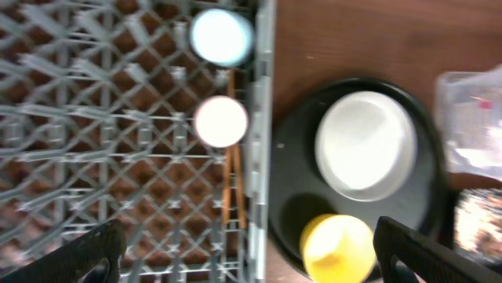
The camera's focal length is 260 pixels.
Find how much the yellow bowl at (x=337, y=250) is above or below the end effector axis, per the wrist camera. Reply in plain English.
In end-effector coordinates, the vertical delta from the gripper's pointing axis to the yellow bowl is 27.9 centimetres down.

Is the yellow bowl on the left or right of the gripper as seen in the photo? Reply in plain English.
To reach the yellow bowl, the hand has to go right.

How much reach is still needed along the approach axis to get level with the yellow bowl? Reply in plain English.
The remaining forward travel before the fingers are even with the yellow bowl is 23.3 centimetres.

